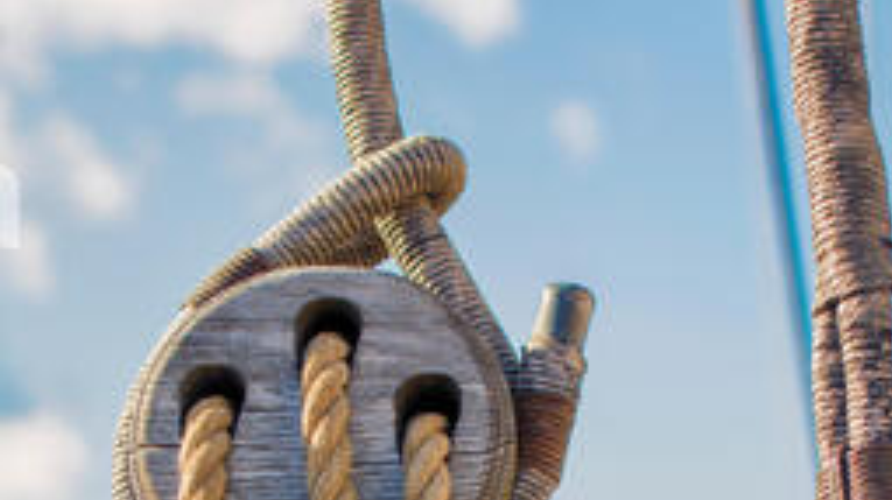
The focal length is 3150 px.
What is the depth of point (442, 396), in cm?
142.2
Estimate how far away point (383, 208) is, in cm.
151.0
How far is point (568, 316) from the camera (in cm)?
149.1
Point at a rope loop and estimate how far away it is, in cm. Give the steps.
Pixel: (351, 215)
Endpoints: (190, 302), (463, 155)
Apparent span = sqrt((463 - 190)^2 + (302 - 155)^2) = 310 px
Real span ≈ 14.8 cm
Depth = focal length * real span / apparent span = 3150 * 14.8 / 310 = 150.4 cm
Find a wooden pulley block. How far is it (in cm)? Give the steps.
Pixel: (274, 442)
Endpoints: (127, 463), (508, 393)
Apparent span = sqrt((508 - 127)^2 + (463 - 393)^2) = 387 px
Real span ≈ 17.3 cm
Depth = focal length * real span / apparent span = 3150 * 17.3 / 387 = 140.8 cm
